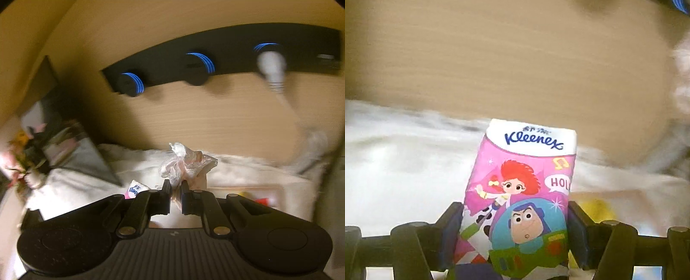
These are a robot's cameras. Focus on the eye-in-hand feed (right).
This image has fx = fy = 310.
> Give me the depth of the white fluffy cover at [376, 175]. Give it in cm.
28.4
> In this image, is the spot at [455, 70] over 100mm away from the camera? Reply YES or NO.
YES
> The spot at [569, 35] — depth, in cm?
33.5
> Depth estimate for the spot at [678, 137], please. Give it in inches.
16.9
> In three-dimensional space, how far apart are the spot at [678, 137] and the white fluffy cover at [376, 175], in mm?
408
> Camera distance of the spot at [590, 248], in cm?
9.7
